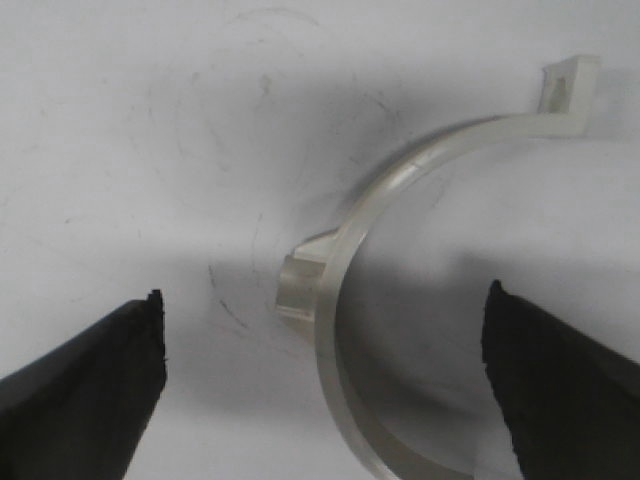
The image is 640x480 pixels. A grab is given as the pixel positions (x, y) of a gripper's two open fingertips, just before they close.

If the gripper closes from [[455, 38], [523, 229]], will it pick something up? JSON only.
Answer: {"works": true}

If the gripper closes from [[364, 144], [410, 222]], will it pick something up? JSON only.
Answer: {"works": true}

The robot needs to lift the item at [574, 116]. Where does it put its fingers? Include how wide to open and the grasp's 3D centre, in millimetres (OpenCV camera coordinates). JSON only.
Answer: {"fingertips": [[436, 77], [488, 204]], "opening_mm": 40, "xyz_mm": [41, -22, 143]}

